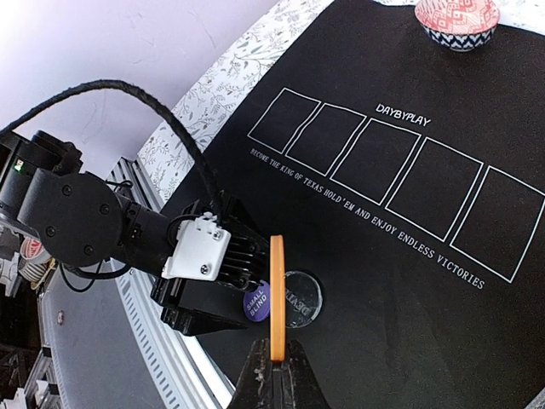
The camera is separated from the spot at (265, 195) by 14.5 inches.
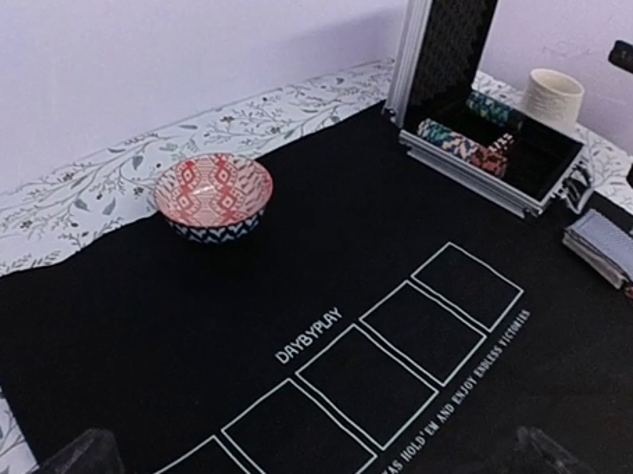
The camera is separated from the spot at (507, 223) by 20.4 inches.
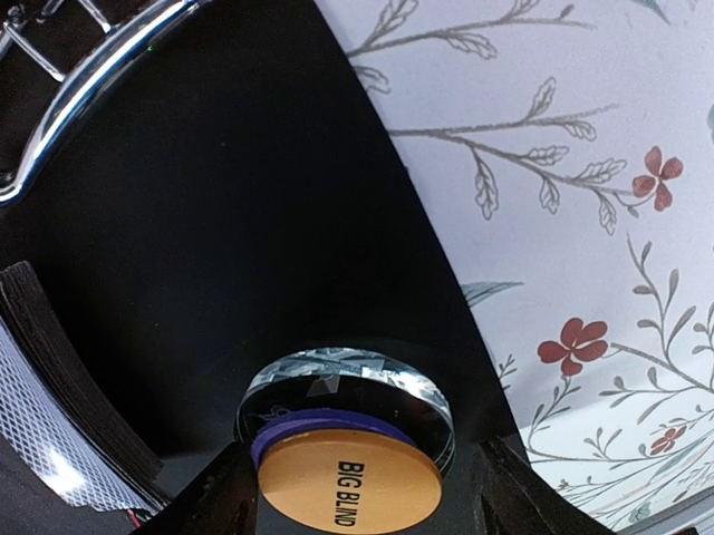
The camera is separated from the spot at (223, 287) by 3.3 inches.
